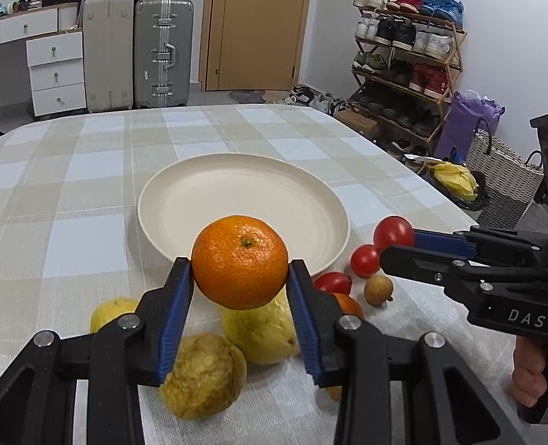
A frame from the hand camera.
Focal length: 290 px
**Question:** camera distance: the surface at <83, 84> less than the cream plate at pixel <199, 197>?
**Answer:** nope

**Question:** Need depth of the surface at <256, 133> from the camera. Measure in m.
**Answer:** 0.485 meters

**Question:** camera-to-surface at <35, 32> minus camera-to-table at pixel <57, 197>, in m?
**Answer:** 0.773 meters

**Question:** Where along the depth axis is the surface at <368, 15>, counting from the camera, in m?
**Answer:** 1.573 meters

**Question:** How far from the camera would you say the surface at <174, 369> is, in m?
**Answer:** 0.131 meters

**Question:** Tell me the distance from the viewpoint to the surface at <448, 41>. Measure in m.
**Answer:** 1.147 meters

